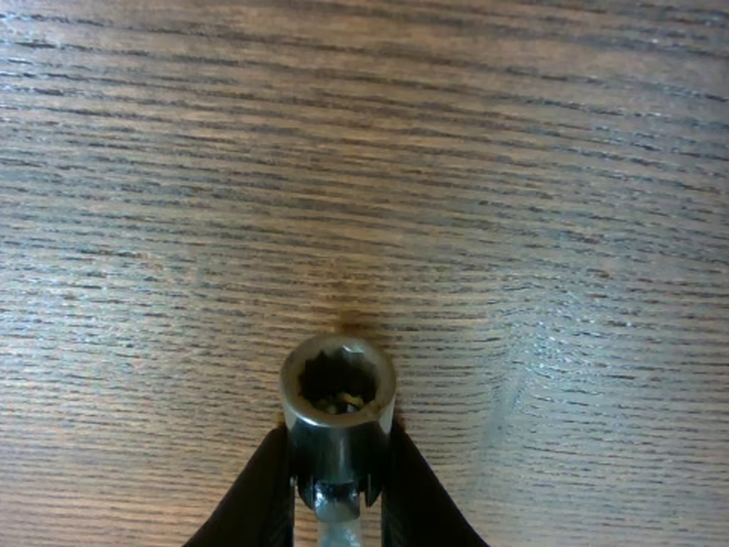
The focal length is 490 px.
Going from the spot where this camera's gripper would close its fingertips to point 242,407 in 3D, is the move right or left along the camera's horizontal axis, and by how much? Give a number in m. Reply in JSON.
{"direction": "left", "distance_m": 0.017}

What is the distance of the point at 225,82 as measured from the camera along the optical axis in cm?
6.3

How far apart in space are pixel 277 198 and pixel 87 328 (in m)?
0.042

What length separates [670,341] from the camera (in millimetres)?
85

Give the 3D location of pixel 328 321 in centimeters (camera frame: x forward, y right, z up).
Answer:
(8.2, -0.6, -0.8)

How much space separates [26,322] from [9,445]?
0.110ft

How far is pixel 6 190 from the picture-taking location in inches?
2.71

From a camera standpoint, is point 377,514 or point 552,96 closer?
point 552,96

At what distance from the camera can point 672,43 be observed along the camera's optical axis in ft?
0.205

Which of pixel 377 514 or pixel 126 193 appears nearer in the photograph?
pixel 126 193

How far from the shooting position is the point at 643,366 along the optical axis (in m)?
0.088

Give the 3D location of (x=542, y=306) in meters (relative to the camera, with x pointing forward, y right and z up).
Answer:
(0.081, 0.029, -0.005)

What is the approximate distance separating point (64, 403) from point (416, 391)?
0.066m

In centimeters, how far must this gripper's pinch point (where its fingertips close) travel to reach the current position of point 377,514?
2.0

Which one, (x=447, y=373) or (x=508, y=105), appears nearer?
(x=508, y=105)

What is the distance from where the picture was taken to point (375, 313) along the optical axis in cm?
8.1

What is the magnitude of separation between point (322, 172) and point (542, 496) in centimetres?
8.3

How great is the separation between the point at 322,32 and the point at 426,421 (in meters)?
0.069

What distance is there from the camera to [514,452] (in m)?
0.098

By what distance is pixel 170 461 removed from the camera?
0.321 feet

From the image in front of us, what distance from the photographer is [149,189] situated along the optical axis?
0.228 ft

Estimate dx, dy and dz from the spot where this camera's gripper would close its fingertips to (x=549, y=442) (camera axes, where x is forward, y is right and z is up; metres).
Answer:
(0.002, 0.041, 0.002)

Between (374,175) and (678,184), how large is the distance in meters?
0.043

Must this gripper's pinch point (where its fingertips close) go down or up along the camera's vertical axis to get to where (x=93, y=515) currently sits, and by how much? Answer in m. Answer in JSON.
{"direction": "down", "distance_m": 0.020}

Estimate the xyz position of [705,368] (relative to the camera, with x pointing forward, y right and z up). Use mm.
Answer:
(88, 59, -17)
